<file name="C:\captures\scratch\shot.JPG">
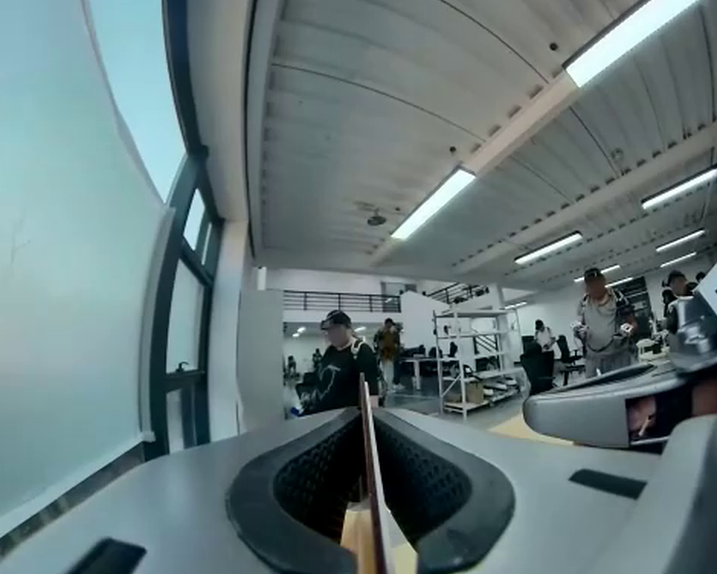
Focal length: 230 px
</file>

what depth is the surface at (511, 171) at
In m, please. about 1.97 m
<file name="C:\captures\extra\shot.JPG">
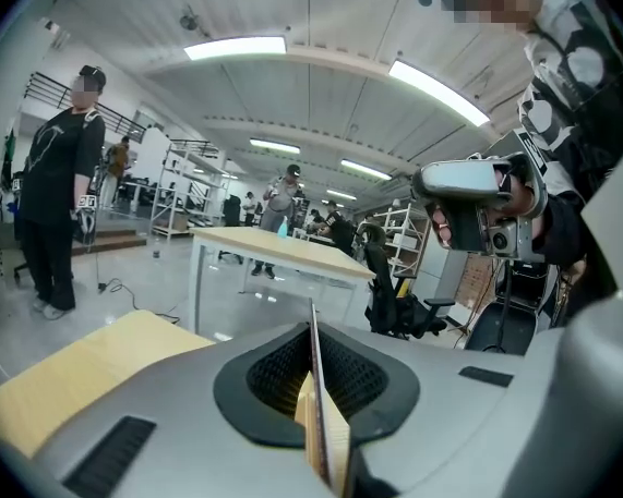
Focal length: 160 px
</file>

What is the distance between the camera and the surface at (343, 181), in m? about 4.72 m
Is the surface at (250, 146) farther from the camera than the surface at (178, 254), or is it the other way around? the surface at (250, 146)
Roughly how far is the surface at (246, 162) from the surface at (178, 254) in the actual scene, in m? about 3.43 m
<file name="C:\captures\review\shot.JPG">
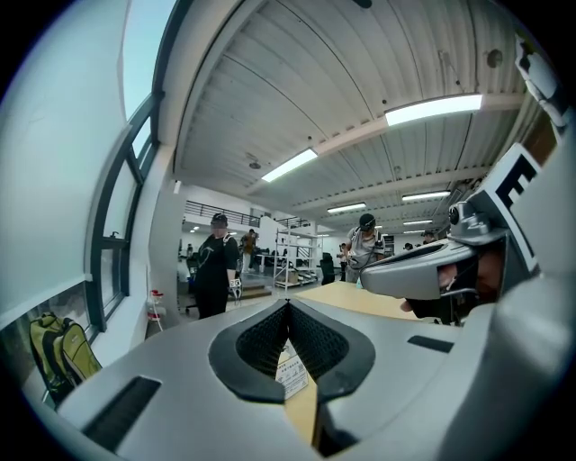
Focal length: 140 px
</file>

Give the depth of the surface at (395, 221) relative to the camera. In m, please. about 4.74 m
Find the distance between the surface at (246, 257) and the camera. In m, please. about 4.54 m
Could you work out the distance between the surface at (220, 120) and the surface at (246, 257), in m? about 3.92 m
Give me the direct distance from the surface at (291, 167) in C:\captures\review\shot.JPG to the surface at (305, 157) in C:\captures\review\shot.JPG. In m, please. about 0.34 m
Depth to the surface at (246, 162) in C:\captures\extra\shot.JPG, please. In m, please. about 4.29 m
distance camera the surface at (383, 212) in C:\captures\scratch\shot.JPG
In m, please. about 2.71 m
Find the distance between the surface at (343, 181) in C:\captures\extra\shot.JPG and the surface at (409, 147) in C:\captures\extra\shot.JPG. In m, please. about 2.39 m
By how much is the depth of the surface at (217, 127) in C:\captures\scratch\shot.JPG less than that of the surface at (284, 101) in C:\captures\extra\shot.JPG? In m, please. 0.92 m
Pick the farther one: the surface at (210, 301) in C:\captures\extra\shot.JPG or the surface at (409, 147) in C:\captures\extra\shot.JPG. the surface at (409, 147) in C:\captures\extra\shot.JPG
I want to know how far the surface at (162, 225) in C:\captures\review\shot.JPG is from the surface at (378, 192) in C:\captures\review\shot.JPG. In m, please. about 4.21 m
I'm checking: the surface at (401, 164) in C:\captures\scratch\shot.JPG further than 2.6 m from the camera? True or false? false
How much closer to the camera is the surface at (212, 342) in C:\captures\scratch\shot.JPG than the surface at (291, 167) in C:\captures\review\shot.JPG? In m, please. 0.29 m
